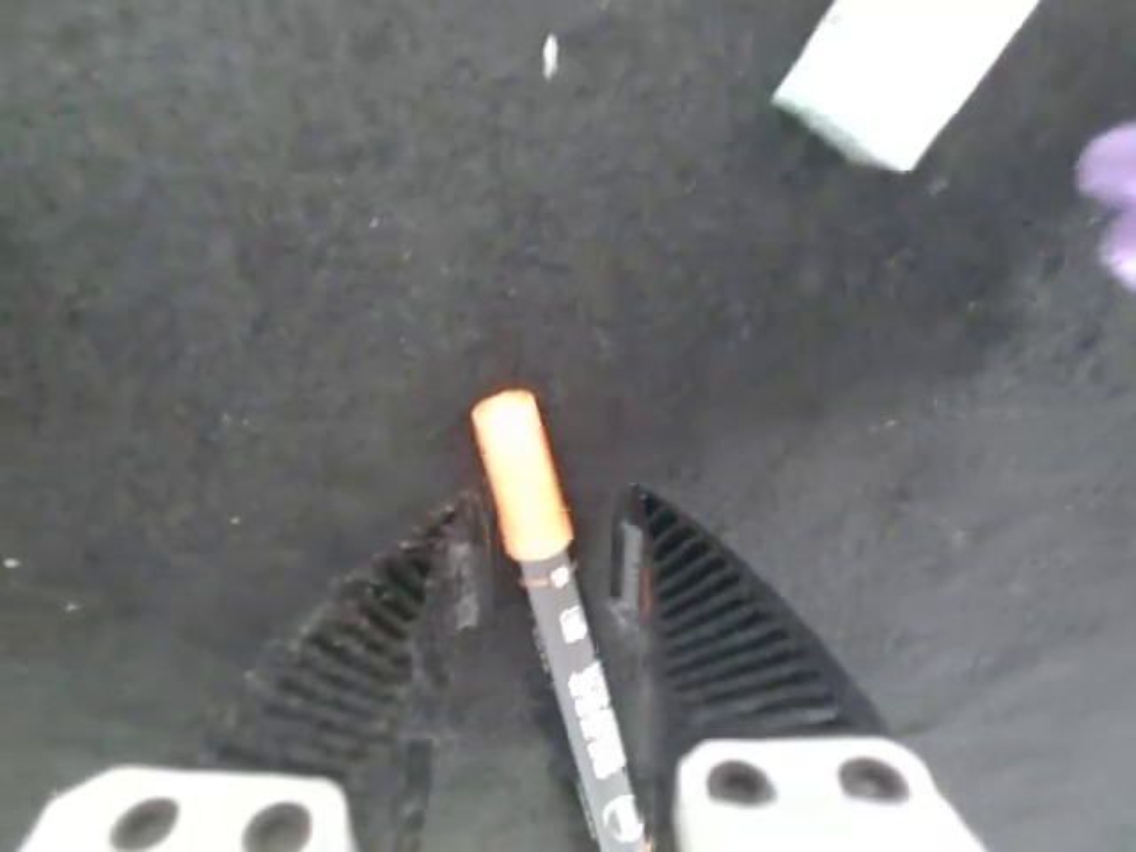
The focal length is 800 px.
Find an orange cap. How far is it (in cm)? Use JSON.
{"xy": [519, 469], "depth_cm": 12.5}
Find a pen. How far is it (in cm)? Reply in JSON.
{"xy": [572, 675], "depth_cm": 13.6}
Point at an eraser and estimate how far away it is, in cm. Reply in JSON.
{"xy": [904, 73], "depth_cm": 9.8}
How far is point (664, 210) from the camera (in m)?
0.121
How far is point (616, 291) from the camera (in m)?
0.124
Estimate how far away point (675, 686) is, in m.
0.091
